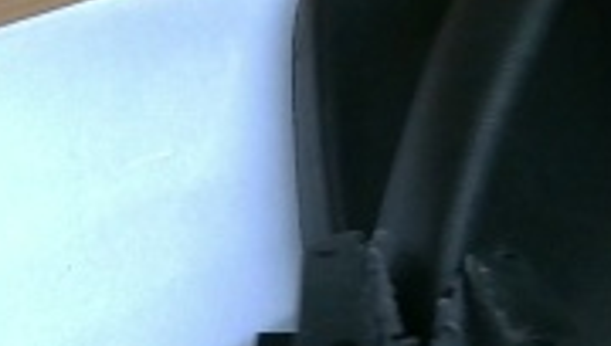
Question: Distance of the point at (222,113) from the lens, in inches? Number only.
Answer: 7.1

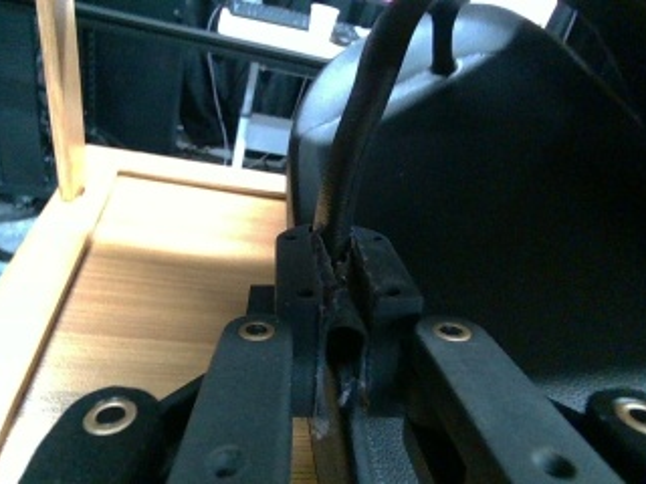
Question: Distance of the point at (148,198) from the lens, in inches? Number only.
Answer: 7.8

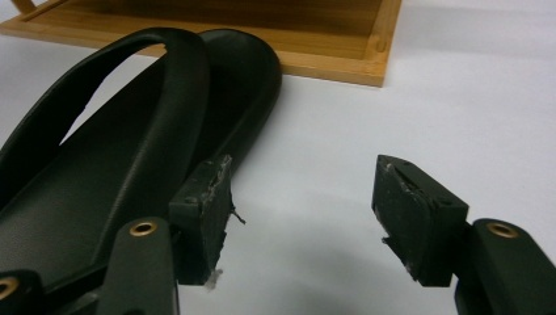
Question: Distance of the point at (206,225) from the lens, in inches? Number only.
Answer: 2.9

